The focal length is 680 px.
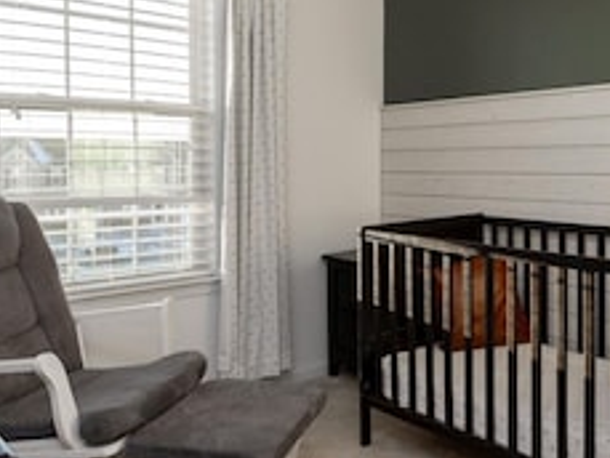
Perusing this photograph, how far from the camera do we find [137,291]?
124 inches

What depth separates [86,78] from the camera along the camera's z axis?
2921 millimetres

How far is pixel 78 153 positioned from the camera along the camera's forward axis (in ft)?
9.70

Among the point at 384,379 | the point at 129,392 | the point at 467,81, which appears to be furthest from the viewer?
the point at 467,81

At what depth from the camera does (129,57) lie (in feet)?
9.88

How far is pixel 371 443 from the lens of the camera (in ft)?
8.98

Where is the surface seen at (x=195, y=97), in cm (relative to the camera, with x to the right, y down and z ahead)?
(-46, -62, 321)

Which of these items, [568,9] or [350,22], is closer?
[568,9]

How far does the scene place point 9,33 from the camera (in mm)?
2746

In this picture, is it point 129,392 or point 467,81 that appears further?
point 467,81

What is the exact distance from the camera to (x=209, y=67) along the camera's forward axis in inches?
127

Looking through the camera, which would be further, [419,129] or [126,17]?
[419,129]

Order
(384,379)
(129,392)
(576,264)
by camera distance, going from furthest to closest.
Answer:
(384,379) > (129,392) > (576,264)

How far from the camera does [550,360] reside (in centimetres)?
242

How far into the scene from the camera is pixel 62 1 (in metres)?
2.84

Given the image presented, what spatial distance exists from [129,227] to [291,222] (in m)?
0.80

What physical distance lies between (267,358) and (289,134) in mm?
1093

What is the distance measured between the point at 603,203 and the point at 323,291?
1570 mm

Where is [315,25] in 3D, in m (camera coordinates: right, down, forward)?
(0.08, -1.07, 3.51)

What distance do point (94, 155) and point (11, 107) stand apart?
1.16ft

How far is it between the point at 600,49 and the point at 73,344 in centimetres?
230

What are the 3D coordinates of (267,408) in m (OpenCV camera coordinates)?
(-0.09, 0.54, 2.16)

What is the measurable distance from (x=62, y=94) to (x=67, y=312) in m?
0.91
